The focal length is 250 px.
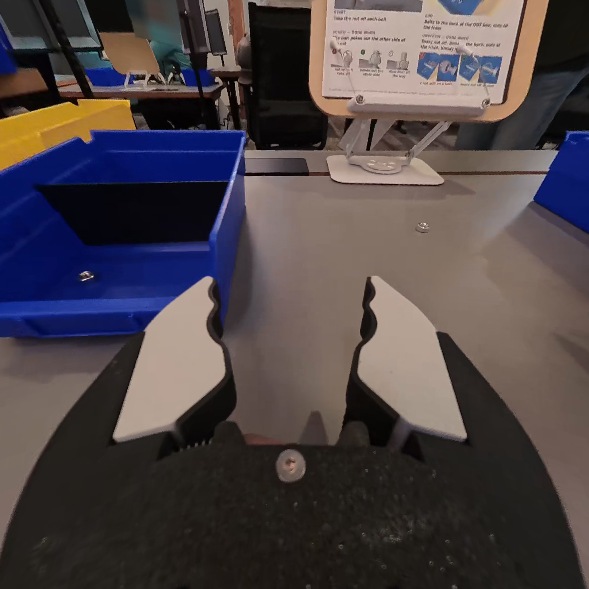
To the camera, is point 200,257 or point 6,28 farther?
point 6,28

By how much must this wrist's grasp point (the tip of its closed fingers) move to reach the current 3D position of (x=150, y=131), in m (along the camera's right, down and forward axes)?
(-0.199, -0.217, 0.200)

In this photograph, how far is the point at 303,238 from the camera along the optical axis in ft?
1.133

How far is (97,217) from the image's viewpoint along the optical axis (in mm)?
282

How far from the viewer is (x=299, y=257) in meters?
0.314

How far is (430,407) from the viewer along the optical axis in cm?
6.4

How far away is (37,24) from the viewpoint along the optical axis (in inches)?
24.95

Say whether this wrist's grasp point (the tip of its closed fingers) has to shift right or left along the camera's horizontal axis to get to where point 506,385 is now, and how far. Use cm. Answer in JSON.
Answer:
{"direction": "right", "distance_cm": 17.1}

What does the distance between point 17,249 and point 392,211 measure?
0.463 meters

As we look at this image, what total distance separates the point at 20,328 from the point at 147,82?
283.3 centimetres

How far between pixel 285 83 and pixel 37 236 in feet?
5.616

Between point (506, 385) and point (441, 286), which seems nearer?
point (506, 385)

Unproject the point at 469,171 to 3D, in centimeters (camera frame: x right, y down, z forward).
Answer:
(38.7, -27.2, 54.7)

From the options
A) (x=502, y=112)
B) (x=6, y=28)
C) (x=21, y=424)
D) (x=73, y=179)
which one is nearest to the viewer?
(x=21, y=424)

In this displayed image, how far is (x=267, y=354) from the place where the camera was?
21.4cm

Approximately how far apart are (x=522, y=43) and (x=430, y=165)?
0.216 meters

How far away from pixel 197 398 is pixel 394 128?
16.497 ft

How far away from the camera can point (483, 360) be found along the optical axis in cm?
21.3

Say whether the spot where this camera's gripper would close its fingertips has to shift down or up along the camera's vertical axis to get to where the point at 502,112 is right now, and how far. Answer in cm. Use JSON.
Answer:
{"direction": "up", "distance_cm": 28.0}

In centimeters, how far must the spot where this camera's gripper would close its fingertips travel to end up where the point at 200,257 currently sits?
20.2

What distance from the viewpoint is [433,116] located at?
0.391 m

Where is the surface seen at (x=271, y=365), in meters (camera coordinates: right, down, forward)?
(-0.020, 0.059, 0.207)

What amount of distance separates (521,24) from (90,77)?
9.515ft

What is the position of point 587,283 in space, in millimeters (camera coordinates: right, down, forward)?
(338, -13, 285)

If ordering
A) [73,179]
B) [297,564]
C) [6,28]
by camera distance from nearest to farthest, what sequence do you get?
[297,564], [73,179], [6,28]

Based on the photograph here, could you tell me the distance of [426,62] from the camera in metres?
0.374
